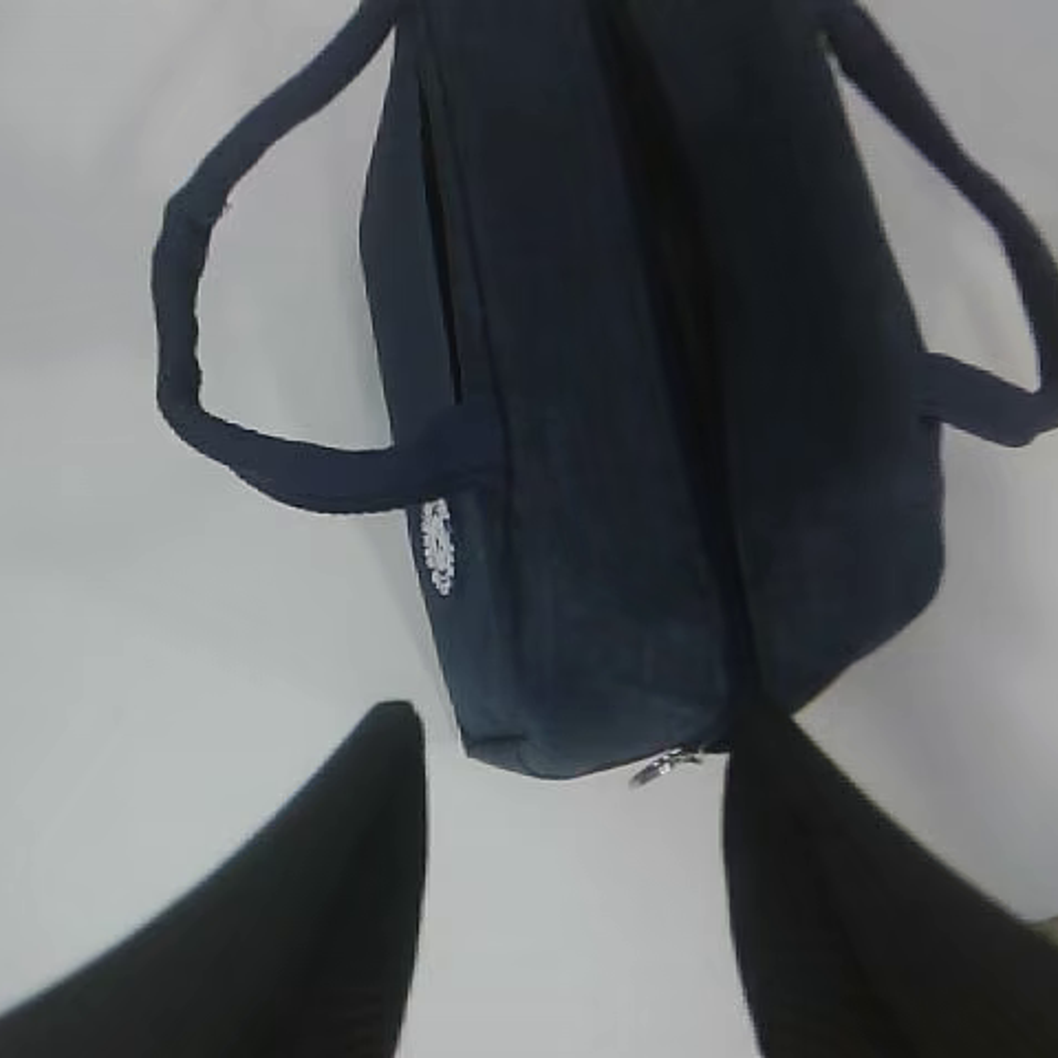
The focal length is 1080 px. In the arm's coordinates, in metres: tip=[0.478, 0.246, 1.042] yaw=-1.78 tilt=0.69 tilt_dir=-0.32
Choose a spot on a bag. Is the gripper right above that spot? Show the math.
Bag: pixel (673, 402)
Going straight down, the gripper lands at: (488, 834)
Error right in the picture ≈ 0.033 m
Error up in the picture ≈ 0.095 m
Picture right, in the arm's axes = (cos(yaw), sin(yaw)) = (cos(-1.78), sin(-1.78)) = (-0.208, -0.978)
Picture up, in the arm's axes = (-sin(yaw), cos(yaw)) = (0.978, -0.208)
Move = error right · picture right + error up · picture up = 0.033 · (-0.208, -0.978) + 0.095 · (0.978, -0.208) = (0.086, -0.052) m
Target = tip + move = (0.478, 0.246) + (0.086, -0.052) = (0.564, 0.194) m
Length of the move = √(0.086² + (-0.052)²) = 0.100 m
Lined up (within 0.02 m)? 0.100 ≥ 0.02, so no
